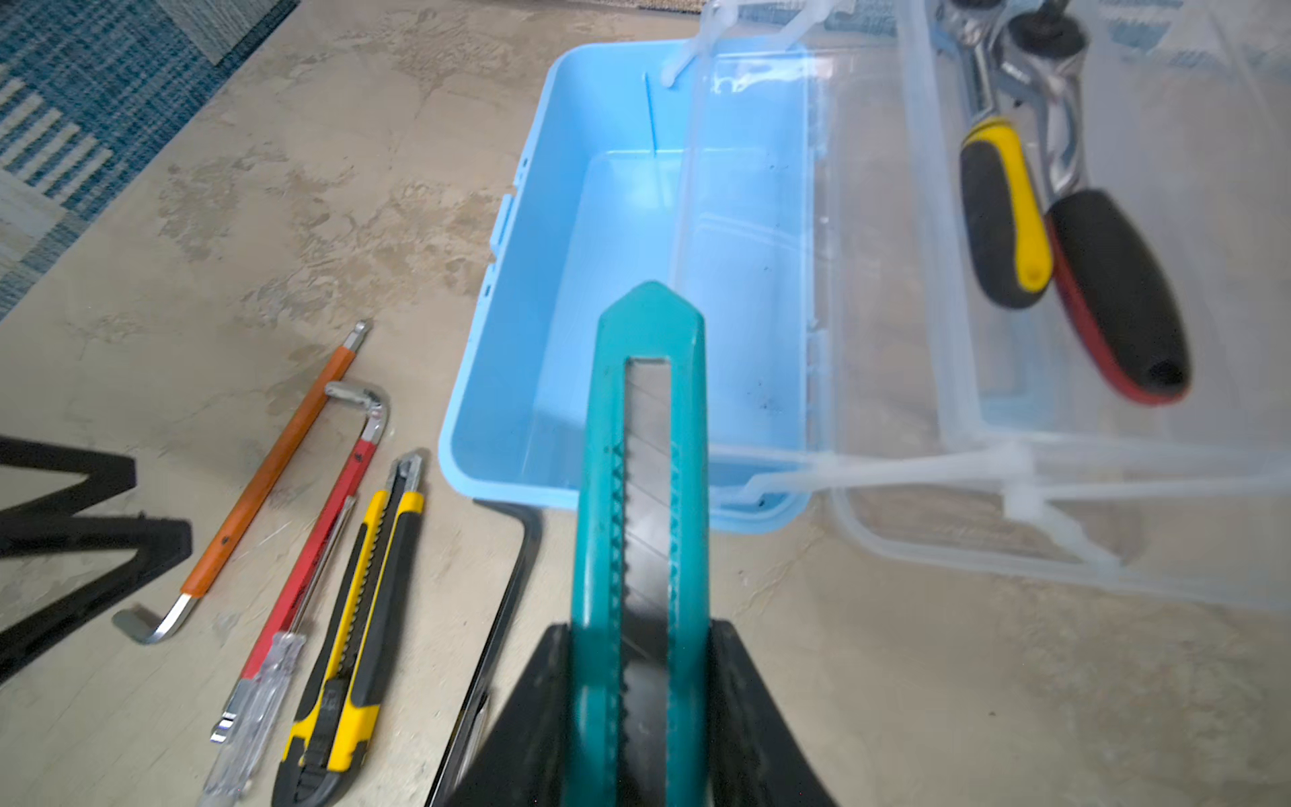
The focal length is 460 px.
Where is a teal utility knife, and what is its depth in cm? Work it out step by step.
Pixel: (639, 631)
Endpoints: (577, 542), (707, 547)
Size in pixels = sqrt((707 - 577)^2 + (547 - 542)^2) = 130 px
Actual size ≈ 2.3 cm
Depth = focal length * actual size / size in pixels = 460 * 2.3 / 130 = 8.1 cm
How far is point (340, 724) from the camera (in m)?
0.213
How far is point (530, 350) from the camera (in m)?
0.268
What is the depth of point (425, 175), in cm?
37.4
